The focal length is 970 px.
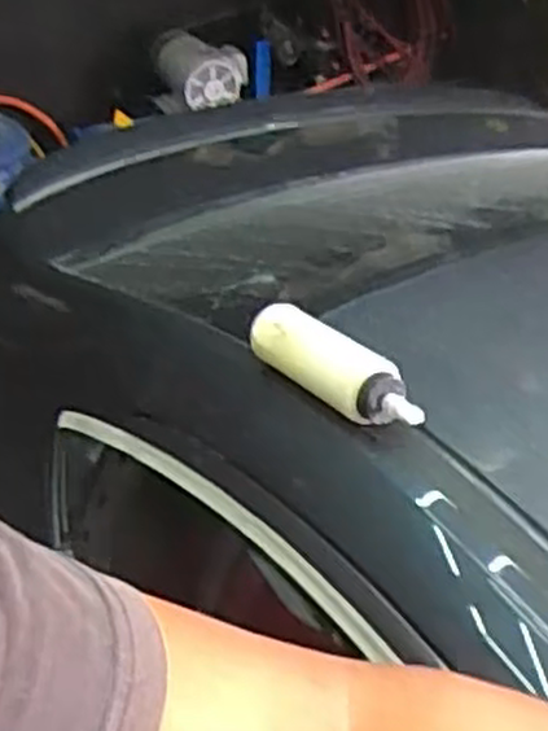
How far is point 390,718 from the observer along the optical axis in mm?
349

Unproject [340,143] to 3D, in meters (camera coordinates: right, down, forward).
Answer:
(0.161, -0.540, 2.348)

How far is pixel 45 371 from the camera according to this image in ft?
6.888

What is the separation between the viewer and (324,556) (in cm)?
75.1

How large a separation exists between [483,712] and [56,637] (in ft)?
0.545

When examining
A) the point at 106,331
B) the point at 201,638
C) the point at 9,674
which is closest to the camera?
the point at 9,674

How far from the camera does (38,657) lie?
278mm

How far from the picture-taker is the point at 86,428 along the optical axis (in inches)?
43.46

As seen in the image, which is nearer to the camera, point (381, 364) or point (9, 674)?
point (9, 674)

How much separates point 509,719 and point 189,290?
0.860 meters

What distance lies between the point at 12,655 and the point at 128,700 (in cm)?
3.8

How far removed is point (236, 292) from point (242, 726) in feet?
2.700

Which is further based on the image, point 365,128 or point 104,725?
point 365,128

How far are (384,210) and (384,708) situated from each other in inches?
42.57

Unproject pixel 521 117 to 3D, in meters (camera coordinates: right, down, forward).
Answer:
(0.565, -0.567, 2.185)

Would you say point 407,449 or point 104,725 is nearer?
point 104,725

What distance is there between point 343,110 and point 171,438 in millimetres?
1304

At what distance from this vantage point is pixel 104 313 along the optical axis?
1344 millimetres

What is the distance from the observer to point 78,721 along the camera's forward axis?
0.280 meters

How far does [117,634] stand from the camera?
298mm

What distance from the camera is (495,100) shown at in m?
2.222

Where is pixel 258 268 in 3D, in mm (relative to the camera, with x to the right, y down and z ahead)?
(-18, -115, 1152)

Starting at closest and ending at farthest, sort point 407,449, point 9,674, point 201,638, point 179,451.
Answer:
point 9,674 < point 201,638 < point 407,449 < point 179,451
